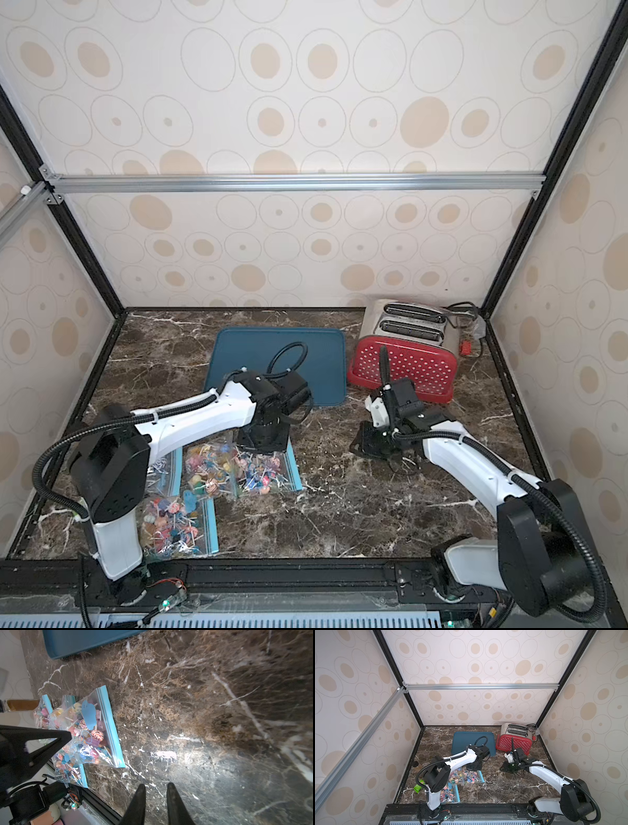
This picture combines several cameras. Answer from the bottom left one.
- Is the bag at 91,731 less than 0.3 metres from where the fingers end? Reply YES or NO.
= YES.
